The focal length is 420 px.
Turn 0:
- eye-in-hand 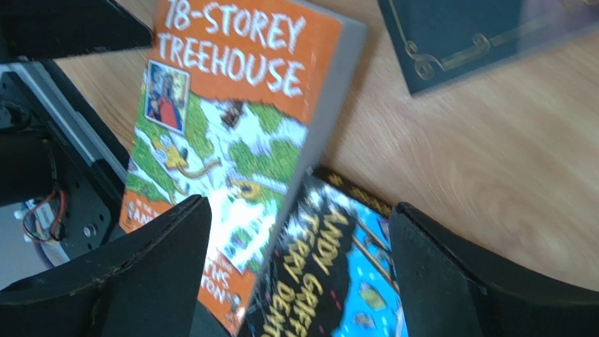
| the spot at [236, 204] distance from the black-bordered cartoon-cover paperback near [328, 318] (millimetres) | 82 |
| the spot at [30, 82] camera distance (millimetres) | 390 |
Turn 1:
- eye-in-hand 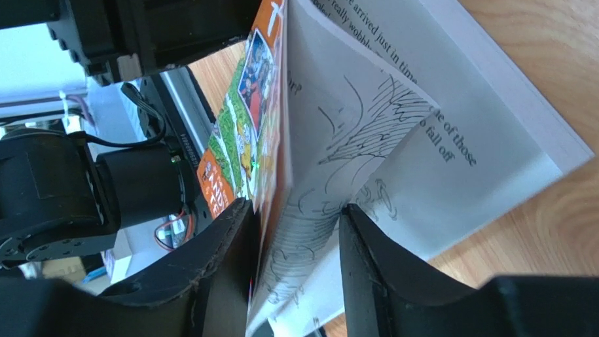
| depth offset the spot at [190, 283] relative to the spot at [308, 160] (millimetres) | -62 |
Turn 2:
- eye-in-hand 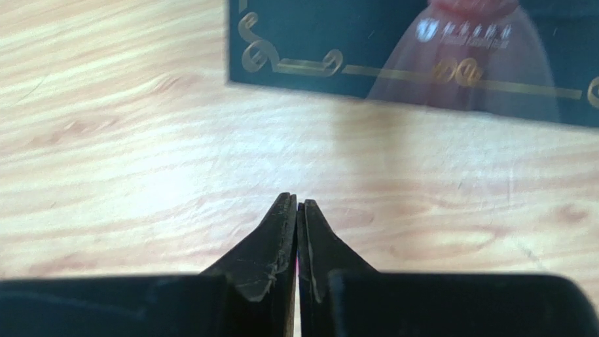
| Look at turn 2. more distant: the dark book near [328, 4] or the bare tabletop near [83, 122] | bare tabletop |
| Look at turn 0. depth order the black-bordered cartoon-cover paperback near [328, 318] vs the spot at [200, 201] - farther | black-bordered cartoon-cover paperback near [328, 318] |
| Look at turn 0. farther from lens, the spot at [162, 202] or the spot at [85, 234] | spot at [85, 234] |
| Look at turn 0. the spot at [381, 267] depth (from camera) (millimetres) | 211 |
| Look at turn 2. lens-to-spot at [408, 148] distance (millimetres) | 175 |
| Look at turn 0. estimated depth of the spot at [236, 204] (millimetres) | 247 |
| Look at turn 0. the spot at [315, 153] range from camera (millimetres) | 227 |
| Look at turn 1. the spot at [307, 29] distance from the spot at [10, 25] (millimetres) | 104 |
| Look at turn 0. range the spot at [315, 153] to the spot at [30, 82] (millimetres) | 316 |
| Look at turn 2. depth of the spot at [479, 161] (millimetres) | 170 |
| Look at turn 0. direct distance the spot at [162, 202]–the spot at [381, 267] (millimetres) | 156 |
